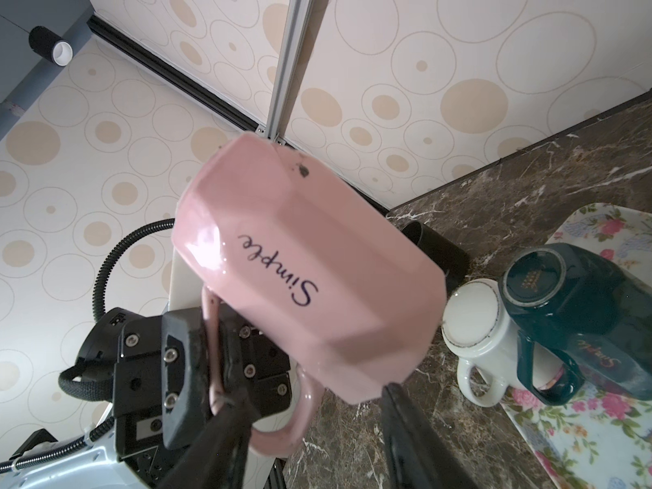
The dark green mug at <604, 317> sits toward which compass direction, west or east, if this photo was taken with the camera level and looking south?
west
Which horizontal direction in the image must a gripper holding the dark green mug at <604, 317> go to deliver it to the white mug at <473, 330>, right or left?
left
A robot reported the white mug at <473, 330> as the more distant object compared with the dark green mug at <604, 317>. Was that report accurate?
yes
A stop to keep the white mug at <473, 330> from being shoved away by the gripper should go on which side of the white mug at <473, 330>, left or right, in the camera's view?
right
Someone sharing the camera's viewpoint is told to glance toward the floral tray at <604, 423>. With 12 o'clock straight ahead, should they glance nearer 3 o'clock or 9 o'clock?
3 o'clock
